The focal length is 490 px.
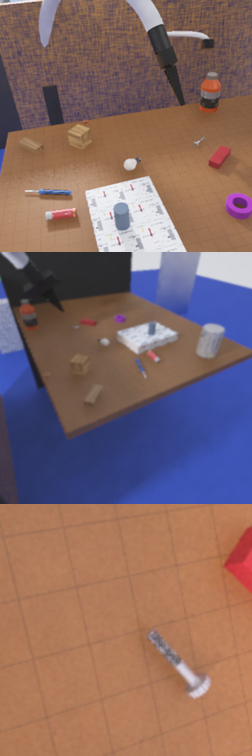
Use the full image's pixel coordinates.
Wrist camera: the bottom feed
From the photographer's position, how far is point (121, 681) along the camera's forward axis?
24.4 cm

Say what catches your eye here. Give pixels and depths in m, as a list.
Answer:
- bolt (192,680): 0.249 m

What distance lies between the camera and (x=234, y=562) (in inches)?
10.18

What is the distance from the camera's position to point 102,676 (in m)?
0.239

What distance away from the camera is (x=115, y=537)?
24.0 cm

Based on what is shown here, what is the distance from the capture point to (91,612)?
0.236 m

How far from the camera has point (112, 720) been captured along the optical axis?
242 mm

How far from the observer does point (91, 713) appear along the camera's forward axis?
0.779 feet
